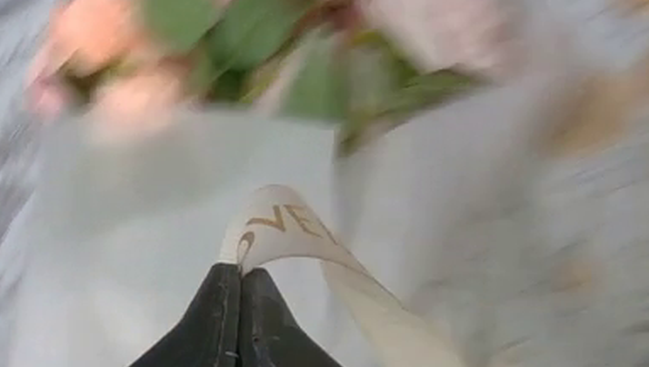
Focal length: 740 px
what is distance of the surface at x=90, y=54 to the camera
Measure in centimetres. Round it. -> Roughly 35 centimetres
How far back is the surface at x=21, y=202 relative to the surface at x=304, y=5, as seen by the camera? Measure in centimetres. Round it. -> Roughly 17 centimetres
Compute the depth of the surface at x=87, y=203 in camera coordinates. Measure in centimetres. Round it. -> Roughly 34 centimetres
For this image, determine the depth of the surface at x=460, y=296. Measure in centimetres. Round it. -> Roughly 31 centimetres
